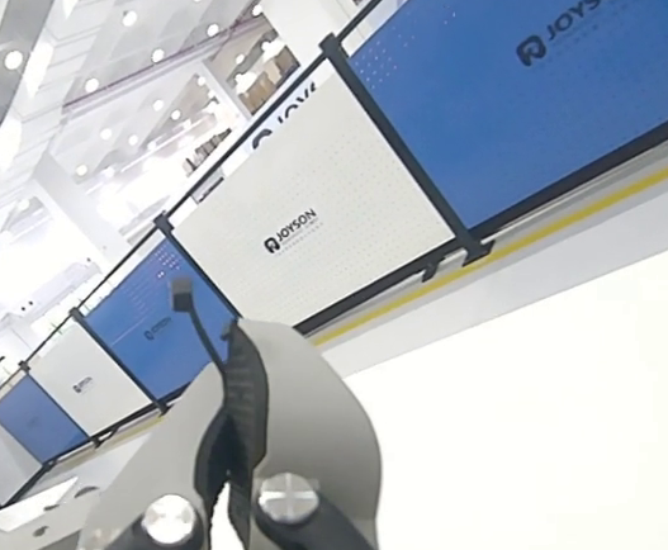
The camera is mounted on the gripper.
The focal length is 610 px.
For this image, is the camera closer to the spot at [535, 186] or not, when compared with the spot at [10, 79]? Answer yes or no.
yes
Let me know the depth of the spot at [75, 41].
approximately 7.80 m
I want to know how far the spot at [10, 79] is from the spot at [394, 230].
approximately 7.18 m
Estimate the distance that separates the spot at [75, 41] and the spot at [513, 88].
approximately 7.30 m
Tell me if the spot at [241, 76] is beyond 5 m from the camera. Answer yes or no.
yes
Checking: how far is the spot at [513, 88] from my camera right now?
approximately 2.27 m
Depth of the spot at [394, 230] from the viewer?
approximately 2.63 m
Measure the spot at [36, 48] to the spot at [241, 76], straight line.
approximately 3.08 m
